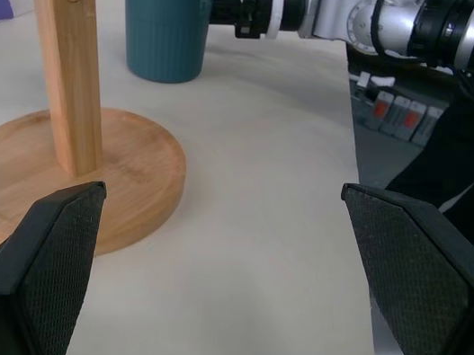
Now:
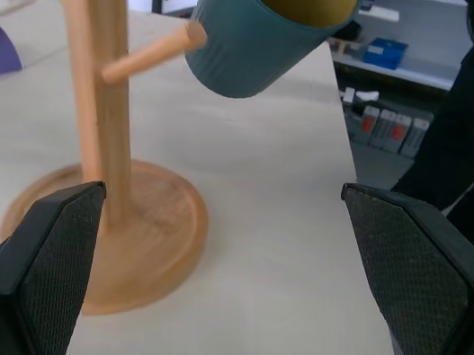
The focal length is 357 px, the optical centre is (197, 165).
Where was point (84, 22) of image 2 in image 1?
out of view
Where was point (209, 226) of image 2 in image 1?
[187, 181]
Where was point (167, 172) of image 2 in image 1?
[149, 123]
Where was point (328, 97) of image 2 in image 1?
[335, 65]
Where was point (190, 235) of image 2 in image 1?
[163, 186]
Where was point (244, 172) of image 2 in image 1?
[233, 130]
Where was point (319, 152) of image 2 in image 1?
[317, 117]
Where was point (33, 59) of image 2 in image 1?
[26, 9]
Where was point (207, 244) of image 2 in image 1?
[182, 198]
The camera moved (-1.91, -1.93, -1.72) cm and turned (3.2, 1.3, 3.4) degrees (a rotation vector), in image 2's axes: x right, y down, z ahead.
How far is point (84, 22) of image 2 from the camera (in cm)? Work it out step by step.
Same point in image 1: out of view, so can't triangulate
Depth ≈ 14.8 cm
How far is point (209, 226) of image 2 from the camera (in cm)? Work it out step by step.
Same point in image 1: (187, 181)
Lens distortion: small
Without the rotation = (187, 181) rotated by (-3.2, -1.3, -3.4) degrees = (180, 202)
Parallax in x = 180 - 209 = -29 px
Pixels from centre = 180 - 197 = -17 px
Depth = (focal length × move right - pixels from centre × move ahead) / parallax = (357 × (-1.91) - (-17) × (-1.72)) / (-29) = (-681.87 - 29.24) / (-29) = -711.11 / (-29) = 24.5 cm
